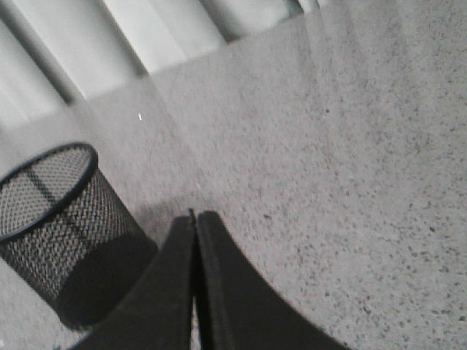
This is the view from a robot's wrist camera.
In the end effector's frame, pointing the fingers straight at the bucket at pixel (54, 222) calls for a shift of 3.1 inches left and 2.4 inches down.
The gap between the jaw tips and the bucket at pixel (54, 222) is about 5.8 inches.
